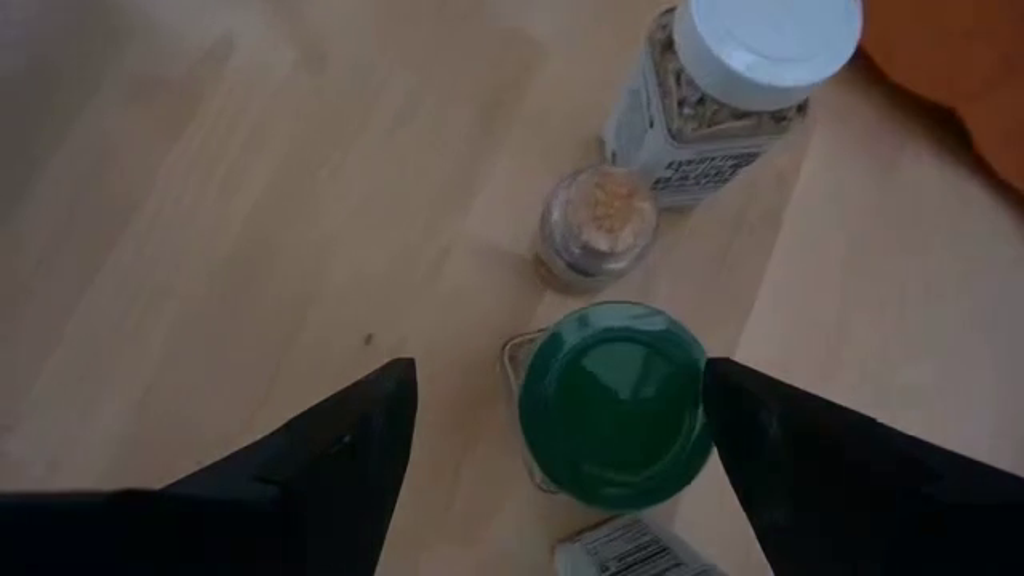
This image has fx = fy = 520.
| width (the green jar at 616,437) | 0.037 metres |
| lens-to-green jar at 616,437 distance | 0.105 metres |
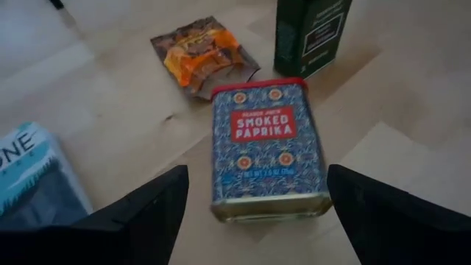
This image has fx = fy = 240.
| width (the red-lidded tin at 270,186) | 0.060 metres |
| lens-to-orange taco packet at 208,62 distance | 0.211 metres |
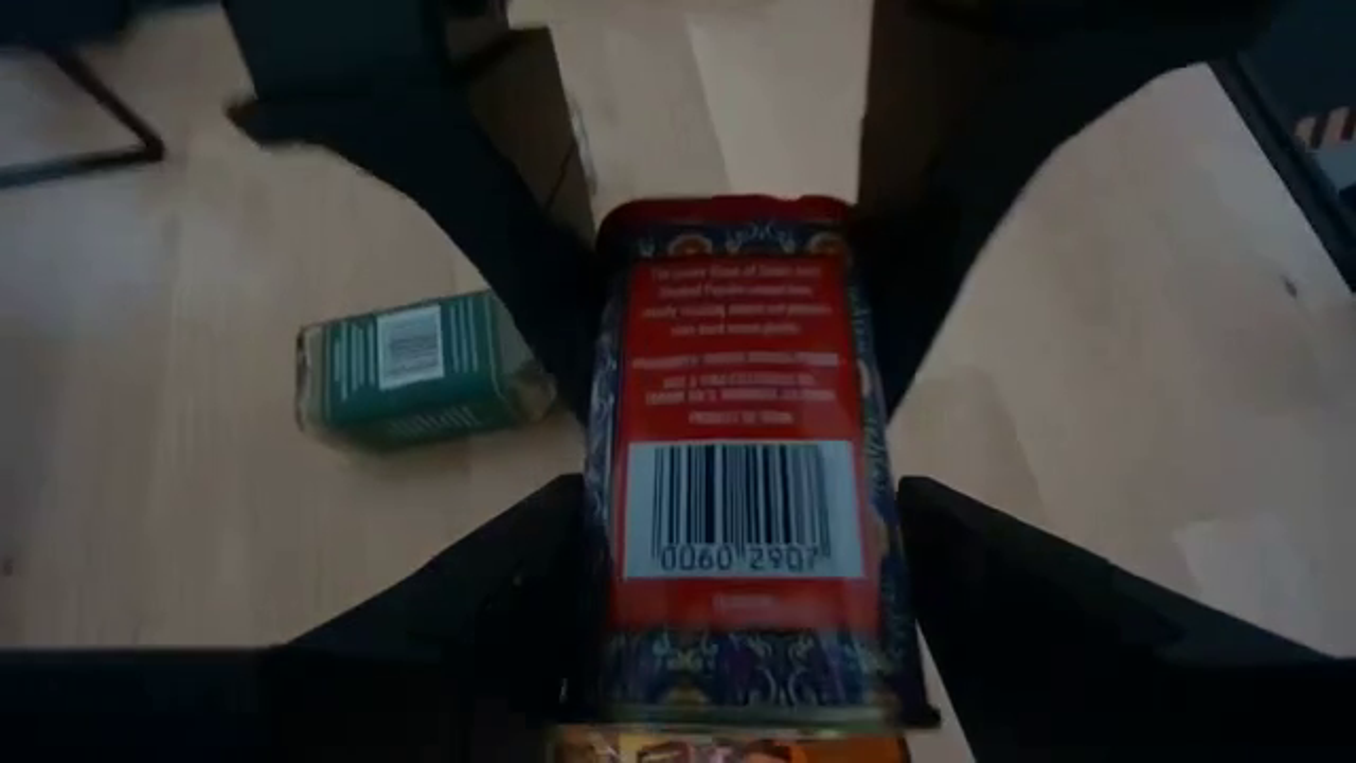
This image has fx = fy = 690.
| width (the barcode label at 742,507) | 0.017 metres |
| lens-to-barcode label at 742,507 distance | 0.087 metres |
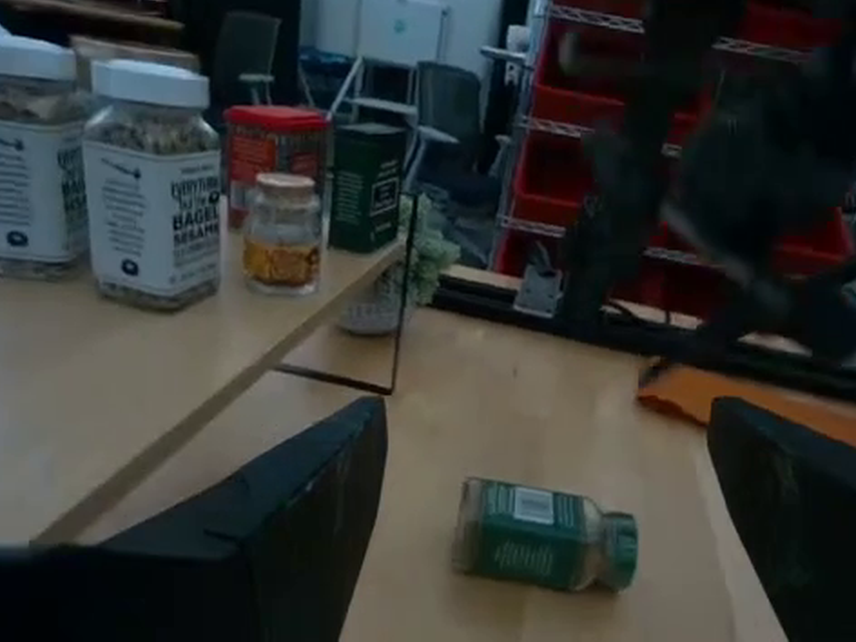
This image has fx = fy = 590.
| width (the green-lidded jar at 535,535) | 0.054 metres |
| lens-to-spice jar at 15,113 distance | 0.255 metres |
